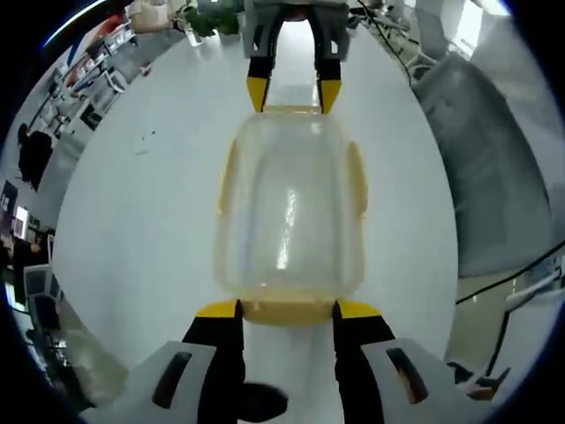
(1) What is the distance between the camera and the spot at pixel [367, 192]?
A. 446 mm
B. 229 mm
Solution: B
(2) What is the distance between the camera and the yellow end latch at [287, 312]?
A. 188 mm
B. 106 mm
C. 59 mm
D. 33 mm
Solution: B
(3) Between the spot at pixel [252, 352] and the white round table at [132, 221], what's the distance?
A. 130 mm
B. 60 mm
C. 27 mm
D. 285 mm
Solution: D
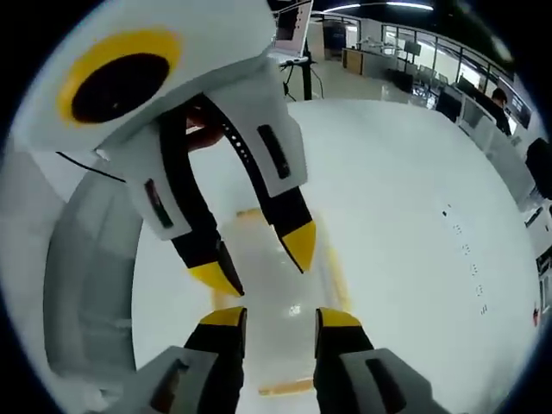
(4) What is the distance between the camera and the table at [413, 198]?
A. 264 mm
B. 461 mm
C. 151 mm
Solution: A
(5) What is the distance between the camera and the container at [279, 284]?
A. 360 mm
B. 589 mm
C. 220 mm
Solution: C
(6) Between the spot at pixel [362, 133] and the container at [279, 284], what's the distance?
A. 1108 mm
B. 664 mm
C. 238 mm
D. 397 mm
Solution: D
